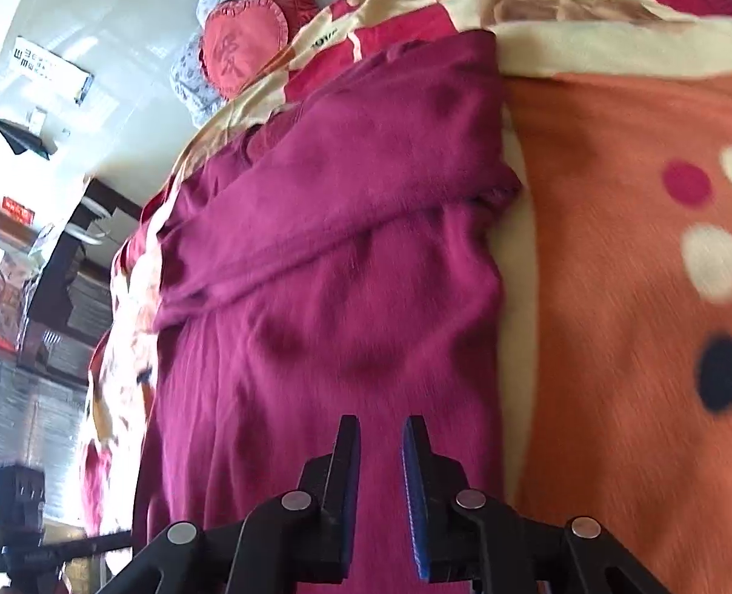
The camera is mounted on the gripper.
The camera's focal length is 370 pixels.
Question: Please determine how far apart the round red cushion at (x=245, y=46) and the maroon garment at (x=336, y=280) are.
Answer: 30.0 in

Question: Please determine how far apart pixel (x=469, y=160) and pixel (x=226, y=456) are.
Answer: 9.2 in

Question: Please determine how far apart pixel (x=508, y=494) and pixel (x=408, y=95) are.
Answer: 9.1 in

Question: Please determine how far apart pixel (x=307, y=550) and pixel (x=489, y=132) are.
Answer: 8.2 in

